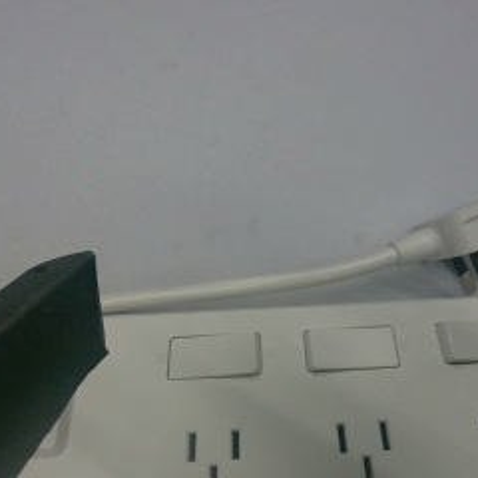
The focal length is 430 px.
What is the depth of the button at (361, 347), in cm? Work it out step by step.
Real size ≈ 2.9 cm
Endpoints: (305, 351), (395, 346)
Apparent size = √((395 - 305)² + (351 - 346)²) = 90 px
Distance = focal length · real size / apparent size = 430 · 2.9 / 90 = 13.9 cm
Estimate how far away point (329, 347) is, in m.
0.139
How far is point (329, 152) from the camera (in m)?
0.219
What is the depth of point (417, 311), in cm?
14.5
